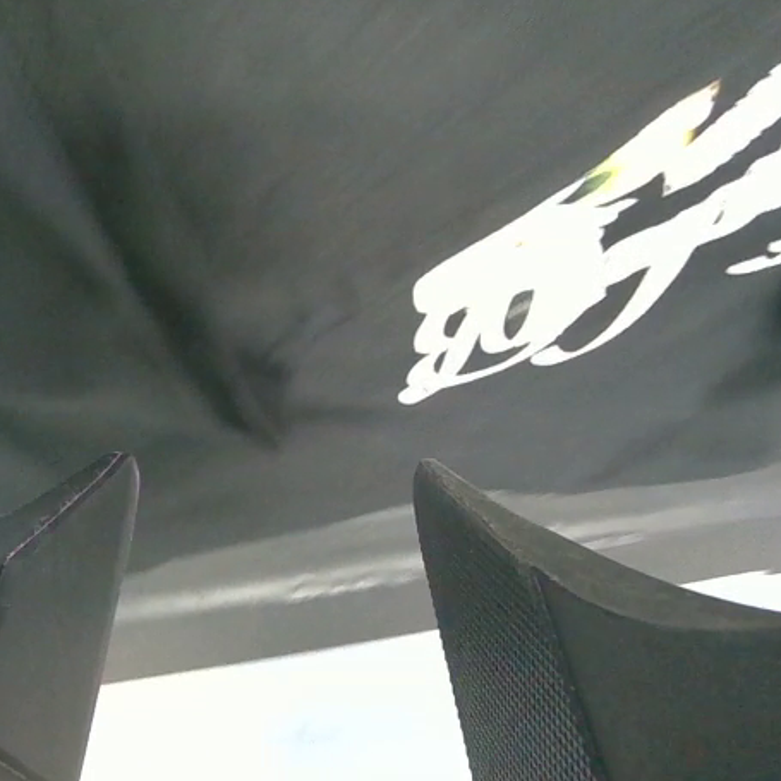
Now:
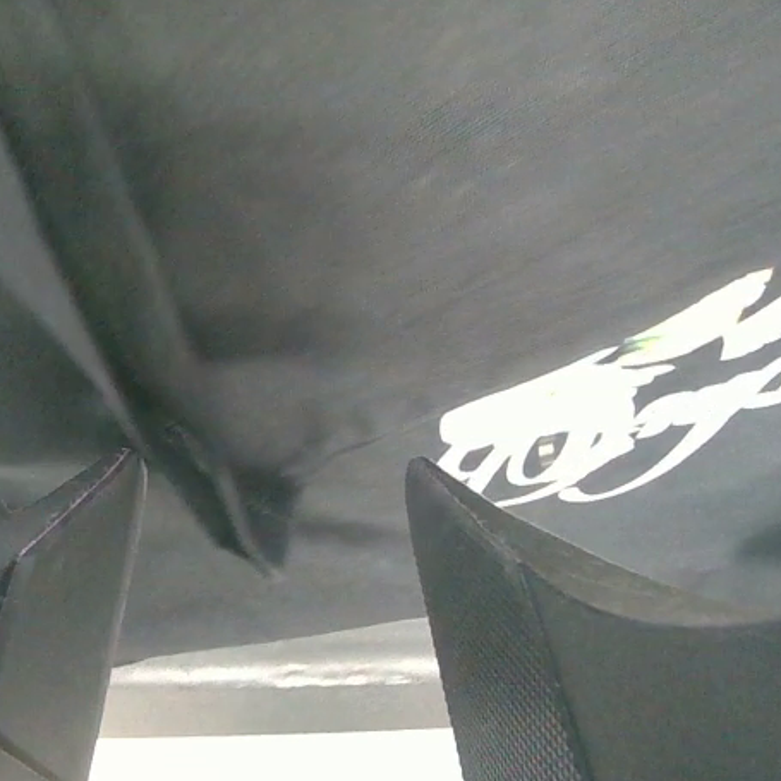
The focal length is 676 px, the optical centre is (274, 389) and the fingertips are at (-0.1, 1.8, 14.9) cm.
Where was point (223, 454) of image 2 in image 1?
[226, 340]
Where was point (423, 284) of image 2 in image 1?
[387, 139]
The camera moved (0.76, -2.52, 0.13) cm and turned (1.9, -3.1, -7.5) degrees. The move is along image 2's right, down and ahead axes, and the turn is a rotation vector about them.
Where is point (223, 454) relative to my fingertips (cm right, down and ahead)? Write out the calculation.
In image 1: (226, 340)
Lens distortion: small
With the camera's turn undone = (226, 340) rotated by (-1.9, 3.1, 7.5) degrees = (268, 359)
Shift in y = 359 - 454 = -95 px
Pixels from centre = 359 - 389 = -30 px
Depth = (focal length * move down - pixels from centre * move ahead) / shift = (676 * (-2.52) - (-30) * 0.13) / (-95) = (-1703.52 - (-3.9)) / (-95) = -1699.62 / (-95) = 17.9 cm
Right of the camera = (x - centre x) * depth / focal length = (223 - 274) * 17.9 / 676 = -1.4 cm
Down from the camera = (y - centre y) * depth / focal length = (454 - 389) * 17.9 / 676 = 1.7 cm
Offset = (right, down, depth) - fingertips = (-1.4, 1.7, 17.9) - (-0.1, 1.8, 14.9) = (-1.3, -0.1, 3.0) cm
Between the fingers? no
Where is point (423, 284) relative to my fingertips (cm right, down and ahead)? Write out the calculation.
In image 1: (387, 139)
Lens distortion: small
With the camera's turn undone = (387, 139) rotated by (-1.9, 3.1, 7.5) degrees = (454, 181)
Shift in y = 181 - 284 = -103 px
Pixels from centre = 181 - 389 = -208 px
Depth = (focal length * move down - pixels from centre * move ahead) / shift = (676 * (-2.52) - (-208) * 0.13) / (-103) = (-1703.52 - (-27.04)) / (-103) = -1676.48 / (-103) = 16.3 cm
Right of the camera = (x - centre x) * depth / focal length = (423 - 274) * 16.3 / 676 = 3.6 cm
Down from the camera = (y - centre y) * depth / focal length = (284 - 389) * 16.3 / 676 = -2.5 cm
Offset = (right, down, depth) - fingertips = (3.6, -2.5, 16.3) - (-0.1, 1.8, 14.9) = (3.7, -4.3, 1.4) cm
Between the fingers? no
